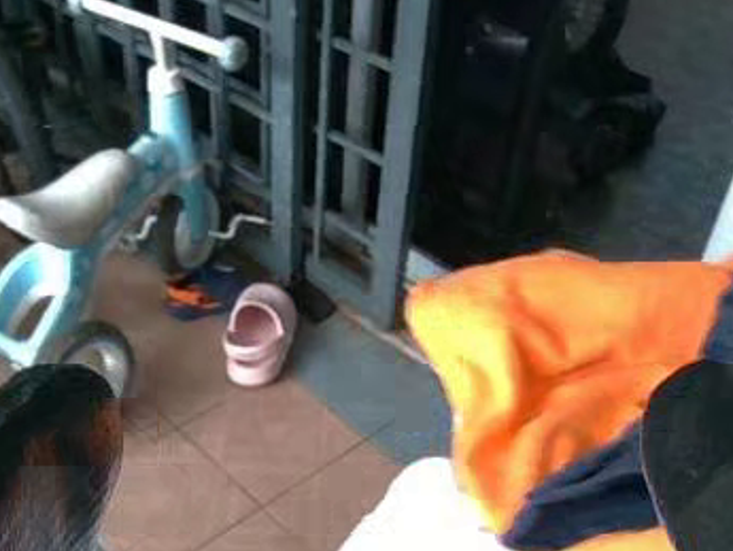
Find the depth of the surface at <685, 324>. Measure in inches. A rough figure will do. Use a full sentence.
From the lens, the surface at <685, 324> is about 15 inches away.
Does the surface at <674, 413> or the surface at <24, 354> sit farther from the camera? Use a full sentence.
Between the surface at <674, 413> and the surface at <24, 354>, the more distant from the lens is the surface at <24, 354>.
I'd like the distance from the camera to the surface at <347, 228>. Measure in inches. A rough figure will do. Use a full sentence.
The image puts the surface at <347, 228> at a depth of 52 inches.
What is the distance between the camera and the surface at <589, 396> in inches? A rough figure will do. Use a full sentence.
The surface at <589, 396> is at a depth of 14 inches.
For this image, determine the depth of the surface at <45, 207>. Measure in inches. A rough figure will do. Use a full sentence.
From where the picture was taken, the surface at <45, 207> is about 44 inches away.
Need depth of the surface at <360, 539> from the camera. Measure in inches. A rough figure will do. Use a full sentence.
The surface at <360, 539> has a depth from the camera of 13 inches.
How far is it from the surface at <674, 413> over to the surface at <589, 396> in inches? A rough figure will do. Use a full sentence.
distance from the surface at <674, 413> to the surface at <589, 396> is roughly 10 inches
how far apart the surface at <360, 539> and the surface at <45, 207>
Measure in inches. A rough figure will do. Use a full sentence.
Going straight from the surface at <360, 539> to the surface at <45, 207> covers 36 inches.
